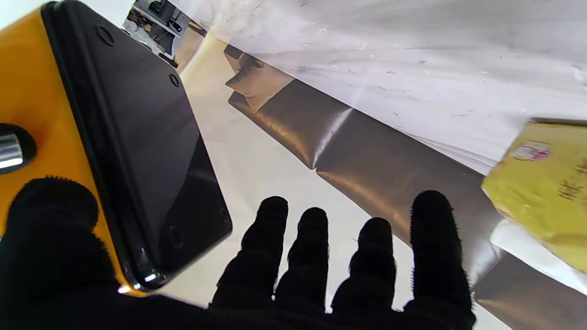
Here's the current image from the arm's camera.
The depth gap between the spot at pixel <573, 306> and the farther spot at pixel <204, 52> is 21.7 inches.
The Euclidean distance from the spot at pixel <562, 37> to the spot at pixel <376, 211> measures 17.3 inches.
Seen from the camera, the spot at pixel <334, 250> lies at a depth of 21.9 inches.
Out of the spot at pixel <171, 27> and the spot at pixel <376, 211>, closest to the camera is the spot at pixel <376, 211>.
Of the pair the spot at pixel <562, 37> and the spot at pixel <517, 310>, the one farther out is the spot at pixel <517, 310>.
The estimated distance from the spot at pixel <517, 310> to the spot at pixel <204, 52> is 42.8 inches.
